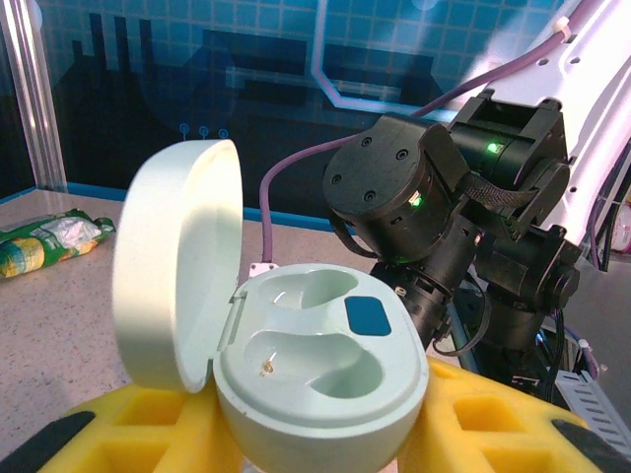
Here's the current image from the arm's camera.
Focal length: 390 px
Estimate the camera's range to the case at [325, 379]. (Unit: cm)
6.9 centimetres.
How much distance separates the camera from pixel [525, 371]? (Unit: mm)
384 millimetres.
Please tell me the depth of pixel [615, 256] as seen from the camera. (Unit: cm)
70.6 centimetres.
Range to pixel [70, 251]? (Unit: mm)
496 millimetres.
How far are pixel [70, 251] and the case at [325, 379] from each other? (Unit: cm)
53.4 centimetres.
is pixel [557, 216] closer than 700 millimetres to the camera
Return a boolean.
True
